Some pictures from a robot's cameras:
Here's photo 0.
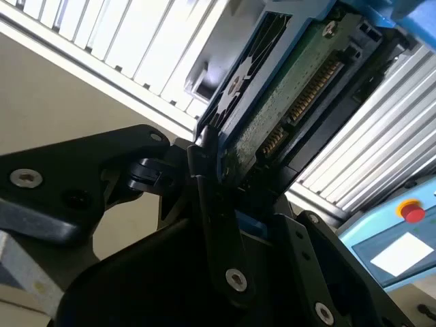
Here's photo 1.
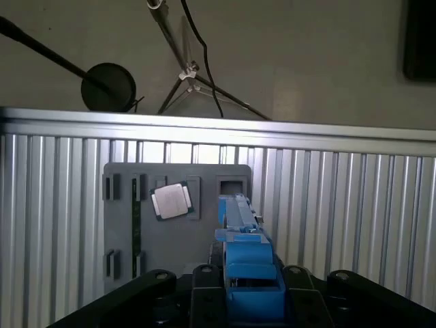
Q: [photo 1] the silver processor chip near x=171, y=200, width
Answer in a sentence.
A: The physical width of the silver processor chip near x=171, y=200 comes out to 5 cm.
